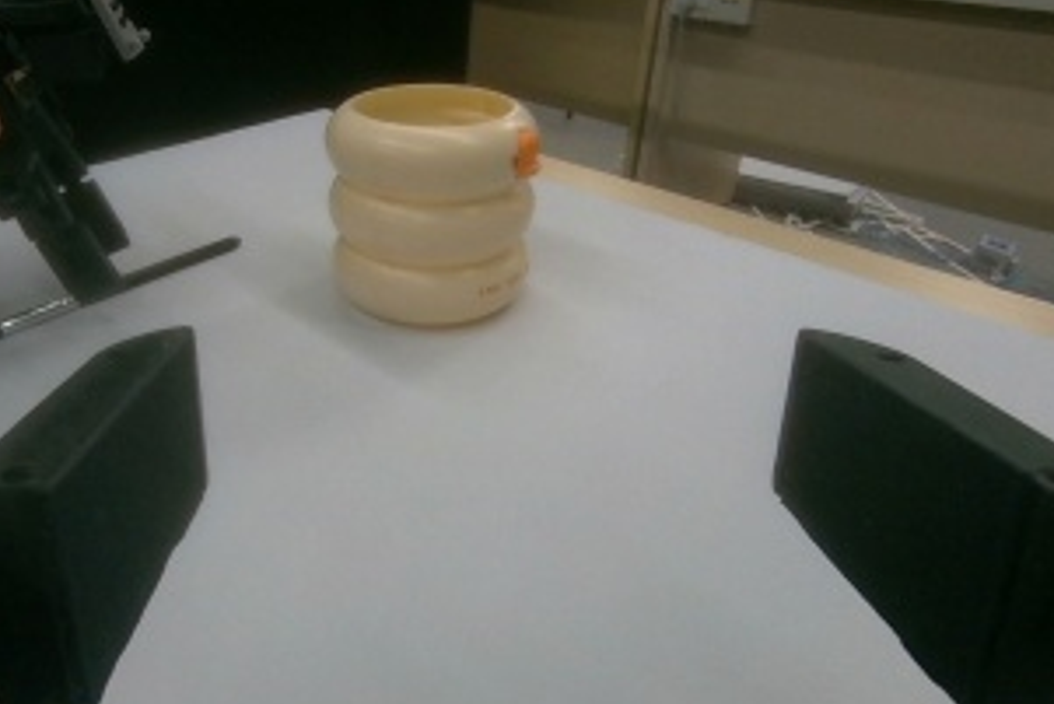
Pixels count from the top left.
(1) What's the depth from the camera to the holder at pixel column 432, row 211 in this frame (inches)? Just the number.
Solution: 13.4
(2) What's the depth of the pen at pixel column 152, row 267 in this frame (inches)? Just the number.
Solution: 16.5
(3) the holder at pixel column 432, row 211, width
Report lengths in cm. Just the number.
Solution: 9.5
